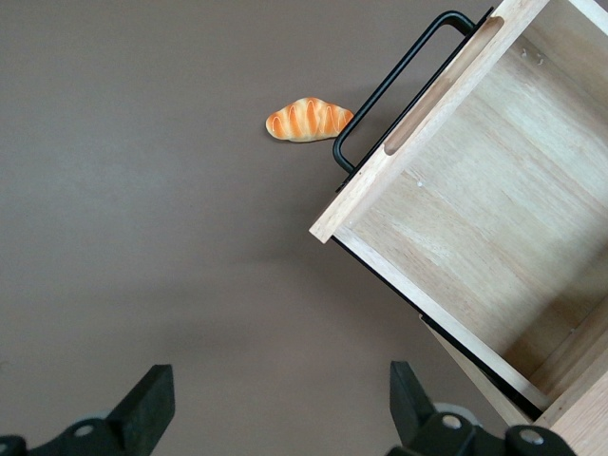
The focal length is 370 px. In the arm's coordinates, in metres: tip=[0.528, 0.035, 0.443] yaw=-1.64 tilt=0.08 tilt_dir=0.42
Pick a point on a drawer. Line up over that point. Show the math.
Drawer: at (475, 218)
Spot straight below the gripper: (307, 238)
Offset right in the picture ≈ 0.179 m
Offset up in the picture ≈ 0.043 m
Picture right, in the arm's axes = (cos(yaw), sin(yaw)) = (cos(-1.64), sin(-1.64)) = (-0.069, -0.998)
Picture up, in the arm's axes = (-sin(yaw), cos(yaw)) = (0.998, -0.069)
Move = offset right × picture right + offset up × picture up = 0.179 × (-0.069, -0.998) + 0.043 × (0.998, -0.069) = (0.031, -0.182) m
Target = tip + move = (0.528, 0.035) + (0.031, -0.182) = (0.559, -0.147) m
Distance to move = √(0.031² + (-0.182)²) = 0.185 m
Lined up already (within 0.02 m)? 0.185 ≥ 0.02, so no
